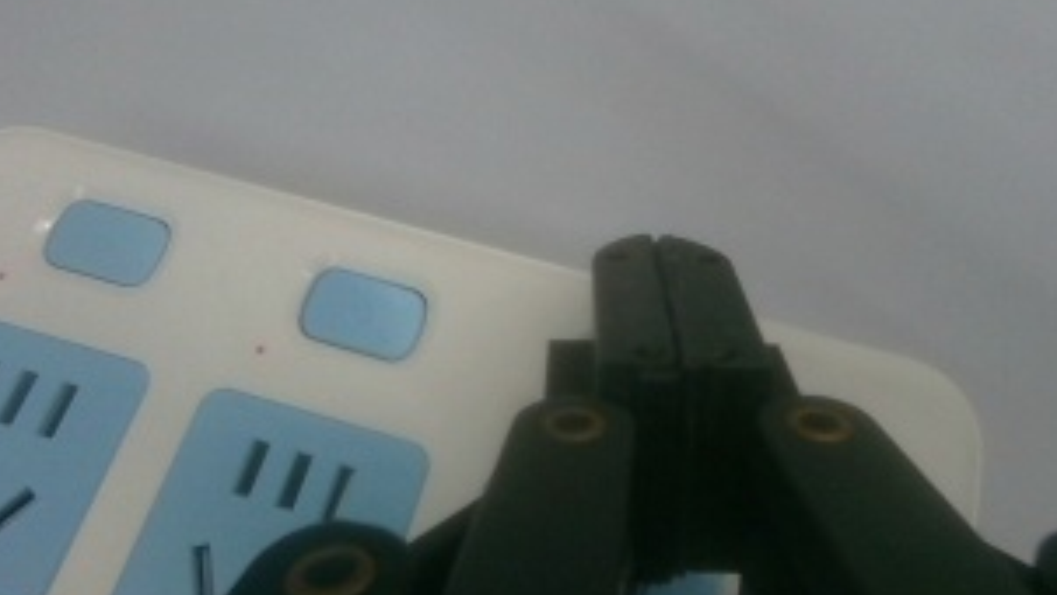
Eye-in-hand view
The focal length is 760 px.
Q: Please work out how wide the blue switch button at column 106, row 243 is. (in cm) Tell me briefly.
A: About 1.1 centimetres.
